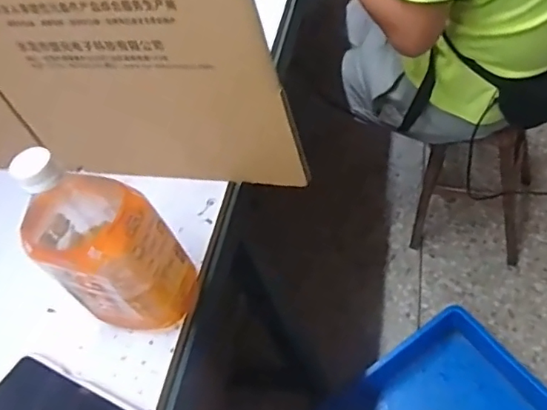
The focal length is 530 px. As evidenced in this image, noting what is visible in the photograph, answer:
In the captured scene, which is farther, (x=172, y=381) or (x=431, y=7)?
(x=431, y=7)

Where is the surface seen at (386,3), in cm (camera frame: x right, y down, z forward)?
(15.1, -26.5, 69.6)

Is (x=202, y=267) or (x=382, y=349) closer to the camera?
(x=202, y=267)

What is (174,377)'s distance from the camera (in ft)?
1.64

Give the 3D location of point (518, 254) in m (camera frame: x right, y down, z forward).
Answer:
(0.602, 0.123, 1.232)

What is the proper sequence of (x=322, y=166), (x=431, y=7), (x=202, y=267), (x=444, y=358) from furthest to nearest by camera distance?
1. (x=322, y=166)
2. (x=444, y=358)
3. (x=431, y=7)
4. (x=202, y=267)

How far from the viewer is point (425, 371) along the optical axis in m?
1.08

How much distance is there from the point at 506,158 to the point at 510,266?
0.34 metres

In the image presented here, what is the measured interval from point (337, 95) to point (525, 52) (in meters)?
0.55

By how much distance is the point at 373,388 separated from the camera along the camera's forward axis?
1.06m

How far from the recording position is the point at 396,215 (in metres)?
1.42

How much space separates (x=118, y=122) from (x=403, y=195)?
84.9 cm

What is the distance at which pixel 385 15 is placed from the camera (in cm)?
70.3

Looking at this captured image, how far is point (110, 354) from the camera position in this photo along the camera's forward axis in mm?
515

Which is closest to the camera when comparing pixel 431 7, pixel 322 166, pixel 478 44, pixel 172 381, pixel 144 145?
pixel 172 381

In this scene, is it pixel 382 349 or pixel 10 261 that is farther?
pixel 382 349

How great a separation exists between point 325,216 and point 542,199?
0.57 m

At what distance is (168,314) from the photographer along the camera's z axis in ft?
1.61

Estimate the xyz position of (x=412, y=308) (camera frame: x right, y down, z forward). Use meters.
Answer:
(0.326, 0.244, 1.204)

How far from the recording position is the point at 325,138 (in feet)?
4.29

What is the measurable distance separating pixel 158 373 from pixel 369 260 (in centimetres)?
90.5

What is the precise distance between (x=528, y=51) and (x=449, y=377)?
660 mm

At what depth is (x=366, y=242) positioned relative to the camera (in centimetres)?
134.0
